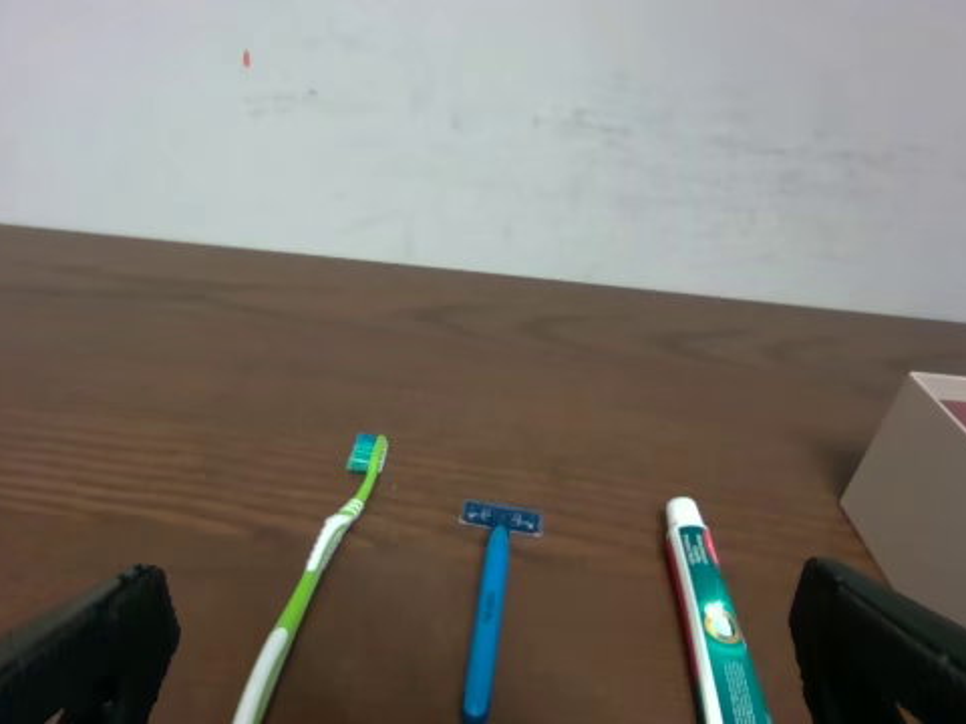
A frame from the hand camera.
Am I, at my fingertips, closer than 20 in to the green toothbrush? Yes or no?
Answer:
Yes.
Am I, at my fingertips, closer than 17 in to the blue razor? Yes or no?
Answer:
Yes.
